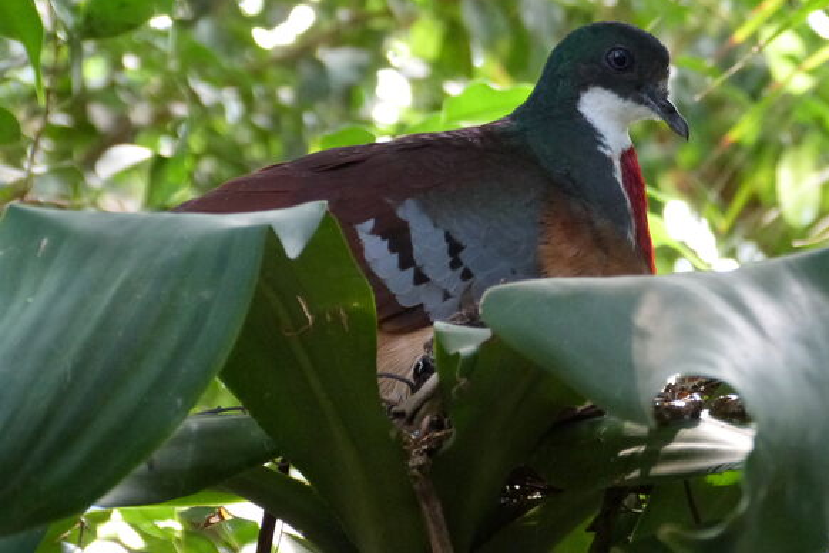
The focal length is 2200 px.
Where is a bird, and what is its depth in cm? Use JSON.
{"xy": [490, 193], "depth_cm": 71.0}
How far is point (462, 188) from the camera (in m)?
0.699
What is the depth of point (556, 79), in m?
0.816
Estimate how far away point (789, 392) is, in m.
0.395
